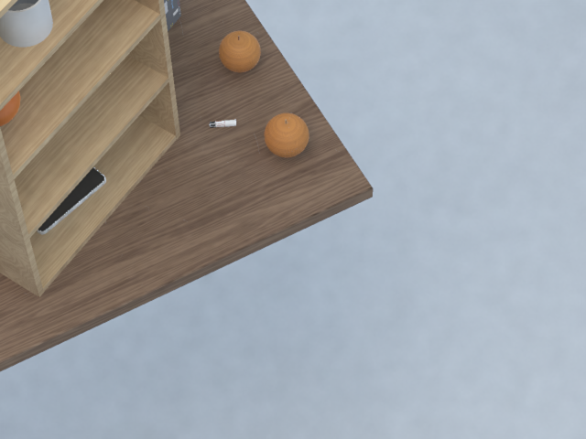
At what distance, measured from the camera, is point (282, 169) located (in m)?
3.066

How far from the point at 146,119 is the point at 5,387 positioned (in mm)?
1010

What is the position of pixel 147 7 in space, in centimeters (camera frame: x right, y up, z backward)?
(-21.8, 31.9, -282.7)

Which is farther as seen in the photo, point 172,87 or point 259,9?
point 259,9

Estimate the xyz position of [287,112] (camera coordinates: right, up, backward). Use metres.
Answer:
(-0.010, 0.174, -3.059)

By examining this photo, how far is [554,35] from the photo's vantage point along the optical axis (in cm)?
436.4

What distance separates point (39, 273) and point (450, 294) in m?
1.278

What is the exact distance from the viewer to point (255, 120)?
3.119m

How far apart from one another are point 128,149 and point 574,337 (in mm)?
1269

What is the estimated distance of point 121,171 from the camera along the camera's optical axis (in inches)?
120.33

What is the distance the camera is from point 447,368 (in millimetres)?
3907

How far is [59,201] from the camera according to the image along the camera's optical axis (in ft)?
9.325

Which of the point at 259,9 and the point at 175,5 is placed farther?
the point at 259,9

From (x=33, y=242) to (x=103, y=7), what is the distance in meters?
0.410

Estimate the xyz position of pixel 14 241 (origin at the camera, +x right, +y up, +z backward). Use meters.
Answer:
(-0.420, -0.034, -2.832)

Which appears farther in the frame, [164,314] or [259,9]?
[259,9]

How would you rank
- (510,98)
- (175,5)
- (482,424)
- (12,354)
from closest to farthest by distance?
(12,354), (175,5), (482,424), (510,98)

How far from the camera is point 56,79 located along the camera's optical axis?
275.9 cm

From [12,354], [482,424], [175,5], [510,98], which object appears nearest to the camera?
[12,354]

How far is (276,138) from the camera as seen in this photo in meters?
3.029

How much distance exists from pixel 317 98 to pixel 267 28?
0.761 ft

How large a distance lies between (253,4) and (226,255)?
1556 millimetres

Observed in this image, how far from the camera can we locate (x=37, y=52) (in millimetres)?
2584
